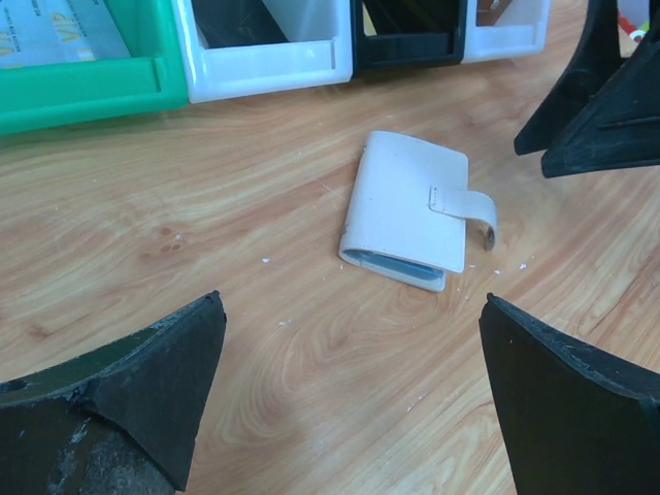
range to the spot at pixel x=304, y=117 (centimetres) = 33.3
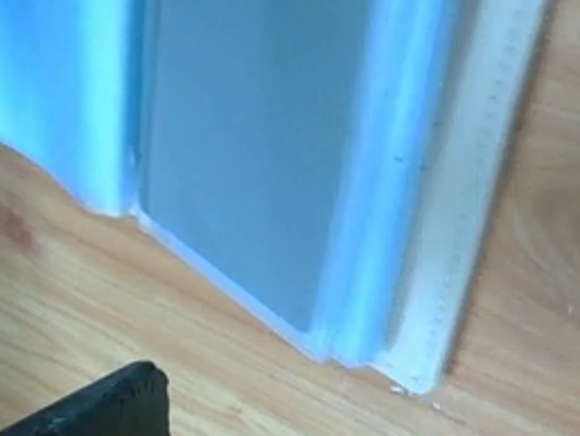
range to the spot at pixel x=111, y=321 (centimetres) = 26.5
